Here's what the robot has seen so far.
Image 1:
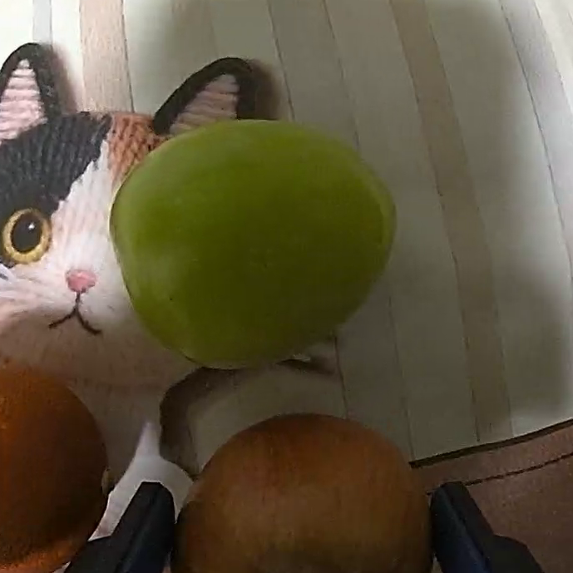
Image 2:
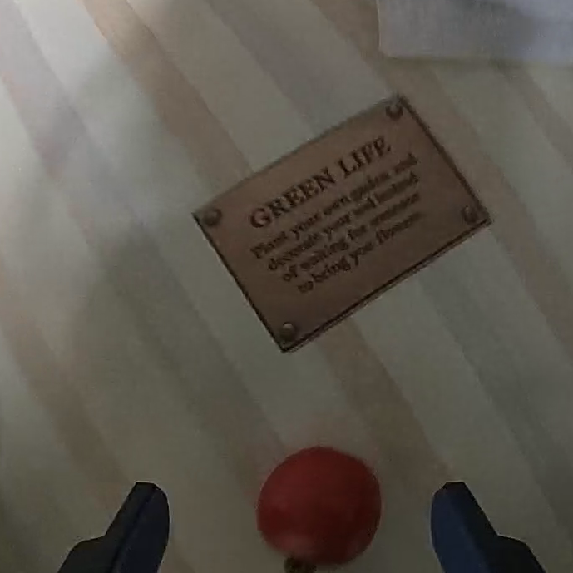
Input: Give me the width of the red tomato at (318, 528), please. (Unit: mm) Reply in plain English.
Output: Close to 33 millimetres.
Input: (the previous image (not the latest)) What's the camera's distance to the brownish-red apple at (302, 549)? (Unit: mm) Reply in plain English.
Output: About 86 millimetres.
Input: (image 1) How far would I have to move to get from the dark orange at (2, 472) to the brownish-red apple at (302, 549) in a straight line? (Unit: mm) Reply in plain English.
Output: Best guess: 63 millimetres.
